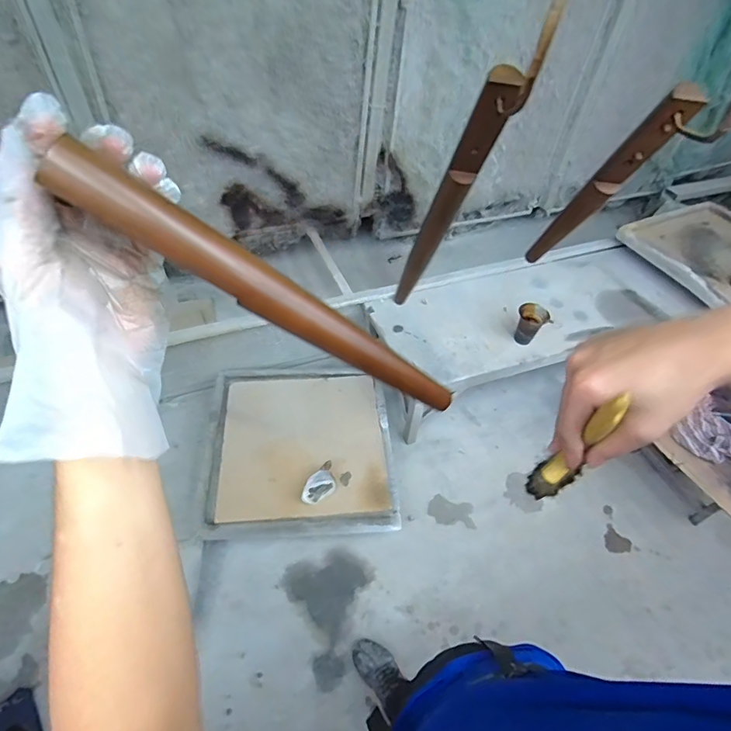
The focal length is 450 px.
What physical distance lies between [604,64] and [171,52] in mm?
1831

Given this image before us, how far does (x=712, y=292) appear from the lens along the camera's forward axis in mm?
1824

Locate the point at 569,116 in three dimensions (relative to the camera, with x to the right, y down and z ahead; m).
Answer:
(0.984, -1.205, 2.161)

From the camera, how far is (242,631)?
133.4cm

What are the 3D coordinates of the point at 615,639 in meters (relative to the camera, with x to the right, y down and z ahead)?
(0.759, 0.830, 1.358)

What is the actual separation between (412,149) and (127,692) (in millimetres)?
2162

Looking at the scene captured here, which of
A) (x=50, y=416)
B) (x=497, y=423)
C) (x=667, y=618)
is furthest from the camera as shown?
(x=497, y=423)

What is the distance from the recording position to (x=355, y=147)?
1917 mm

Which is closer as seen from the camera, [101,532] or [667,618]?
[101,532]

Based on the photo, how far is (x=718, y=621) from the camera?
54.94 inches

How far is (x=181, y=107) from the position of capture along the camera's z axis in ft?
5.035

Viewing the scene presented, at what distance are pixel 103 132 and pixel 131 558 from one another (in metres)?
0.268

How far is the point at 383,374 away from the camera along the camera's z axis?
394 millimetres

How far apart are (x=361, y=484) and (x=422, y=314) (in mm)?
672

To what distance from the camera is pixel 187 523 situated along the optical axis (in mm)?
1414

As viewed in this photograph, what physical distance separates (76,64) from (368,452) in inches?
60.60

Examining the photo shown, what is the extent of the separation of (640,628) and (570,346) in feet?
3.127

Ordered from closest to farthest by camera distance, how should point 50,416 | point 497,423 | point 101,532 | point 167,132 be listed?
point 50,416 < point 101,532 < point 167,132 < point 497,423

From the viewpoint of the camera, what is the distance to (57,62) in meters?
1.303

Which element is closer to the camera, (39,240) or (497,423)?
(39,240)

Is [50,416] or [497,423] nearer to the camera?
[50,416]

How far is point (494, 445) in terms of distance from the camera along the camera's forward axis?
1.837m

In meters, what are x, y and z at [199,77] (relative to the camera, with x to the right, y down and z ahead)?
(-0.563, -0.973, 1.515)
